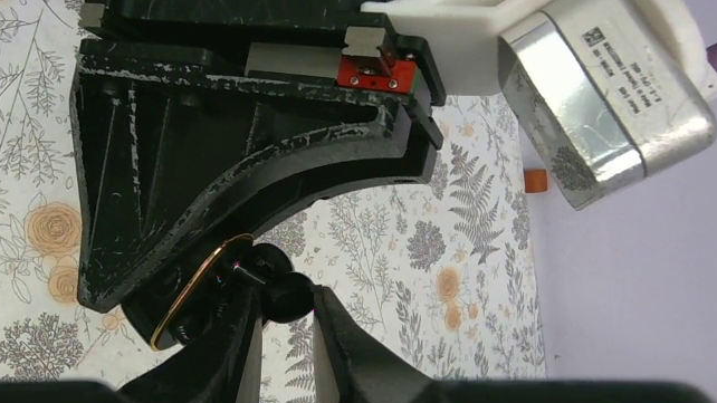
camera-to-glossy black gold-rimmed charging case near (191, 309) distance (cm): 16.1
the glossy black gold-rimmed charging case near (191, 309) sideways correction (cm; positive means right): -3.2
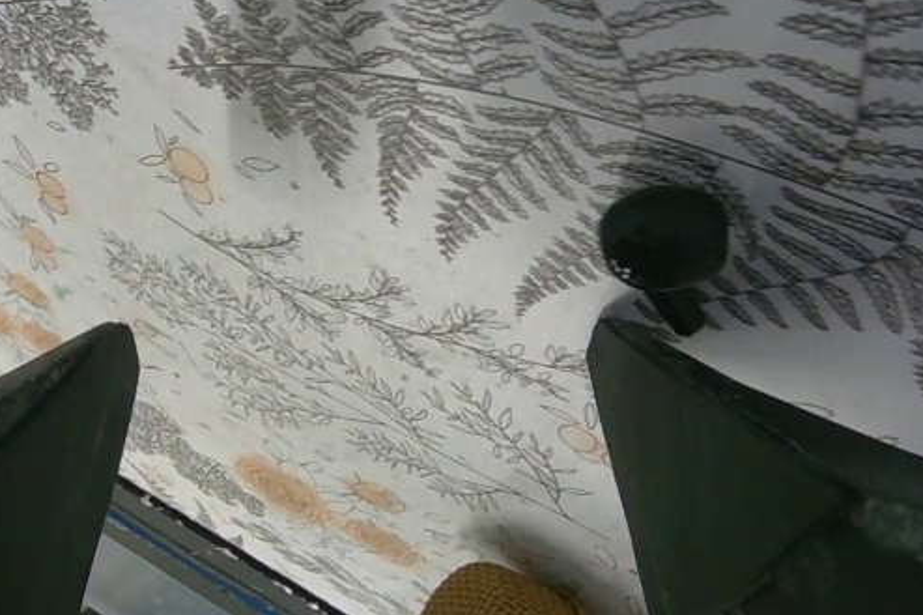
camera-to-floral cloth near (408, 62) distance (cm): 12.8
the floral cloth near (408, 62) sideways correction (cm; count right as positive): 0.7
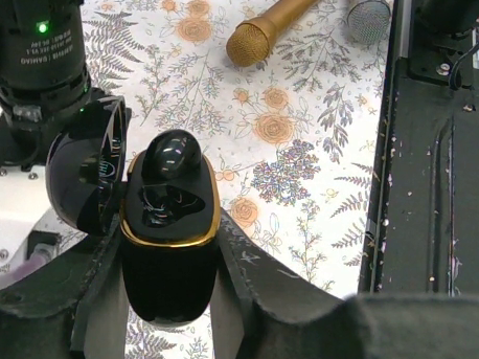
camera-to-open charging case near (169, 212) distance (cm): 10.2
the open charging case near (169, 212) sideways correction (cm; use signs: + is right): 0.1
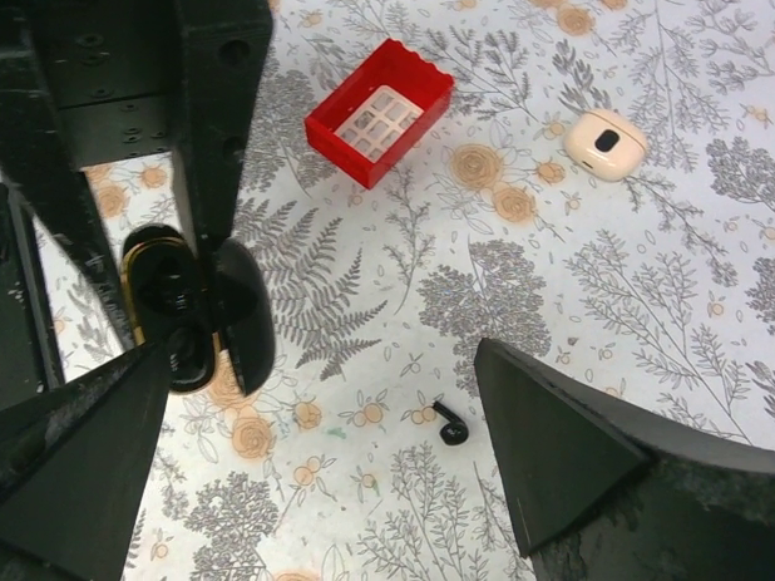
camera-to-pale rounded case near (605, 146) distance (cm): 38.2
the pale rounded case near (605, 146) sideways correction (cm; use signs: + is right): 19.9
